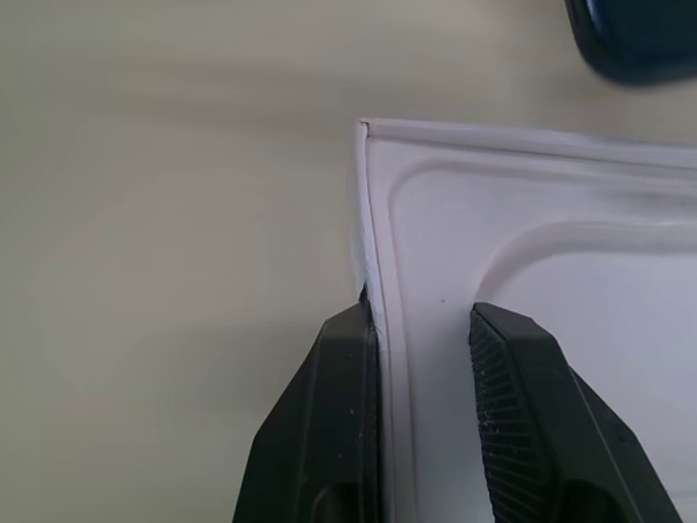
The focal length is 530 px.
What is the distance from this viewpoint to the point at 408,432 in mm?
86

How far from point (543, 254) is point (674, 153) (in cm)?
3.8

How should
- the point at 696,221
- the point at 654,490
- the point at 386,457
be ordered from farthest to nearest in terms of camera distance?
the point at 696,221
the point at 386,457
the point at 654,490

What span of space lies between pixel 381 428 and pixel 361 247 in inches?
1.38

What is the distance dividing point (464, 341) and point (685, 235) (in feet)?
0.194

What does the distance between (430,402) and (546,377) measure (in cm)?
2.6

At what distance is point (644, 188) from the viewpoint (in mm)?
111

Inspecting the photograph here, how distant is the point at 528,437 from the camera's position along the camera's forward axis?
61mm

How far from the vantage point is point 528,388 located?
0.066 metres

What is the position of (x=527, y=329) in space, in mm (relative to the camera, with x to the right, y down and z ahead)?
(27, 10, 77)

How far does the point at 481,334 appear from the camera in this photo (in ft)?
0.265

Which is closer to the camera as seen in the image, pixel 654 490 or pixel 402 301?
pixel 654 490

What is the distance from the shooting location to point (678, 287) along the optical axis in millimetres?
111

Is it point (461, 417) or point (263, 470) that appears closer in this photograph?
point (263, 470)

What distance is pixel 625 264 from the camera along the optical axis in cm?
11.0

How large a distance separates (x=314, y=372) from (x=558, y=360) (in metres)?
0.033

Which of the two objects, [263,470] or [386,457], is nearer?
[263,470]

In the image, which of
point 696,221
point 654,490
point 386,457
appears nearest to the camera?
point 654,490

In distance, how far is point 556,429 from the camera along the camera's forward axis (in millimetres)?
61

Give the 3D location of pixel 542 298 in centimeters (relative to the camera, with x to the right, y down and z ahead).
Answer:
(3.9, 0.8, 10.6)

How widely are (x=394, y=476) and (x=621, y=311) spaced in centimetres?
6.1

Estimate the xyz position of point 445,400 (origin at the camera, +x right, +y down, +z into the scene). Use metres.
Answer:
(0.017, 0.024, 0.090)

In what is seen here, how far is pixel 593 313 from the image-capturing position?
4.20 inches
